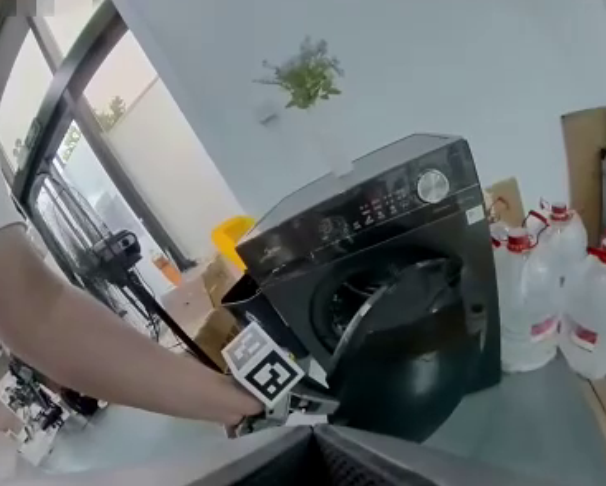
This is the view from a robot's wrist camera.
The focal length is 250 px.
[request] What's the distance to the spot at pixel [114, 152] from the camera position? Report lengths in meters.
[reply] Around 1.788 m.
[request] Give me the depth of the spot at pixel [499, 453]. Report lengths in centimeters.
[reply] 46.7 cm or so.
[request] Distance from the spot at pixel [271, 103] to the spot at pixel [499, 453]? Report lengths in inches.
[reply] Close to 65.3 in.
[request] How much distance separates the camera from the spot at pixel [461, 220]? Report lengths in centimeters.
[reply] About 48.9 cm from the camera.
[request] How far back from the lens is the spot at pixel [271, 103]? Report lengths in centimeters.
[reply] I'd say 117.6 cm.
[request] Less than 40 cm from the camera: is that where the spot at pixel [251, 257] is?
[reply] Nope
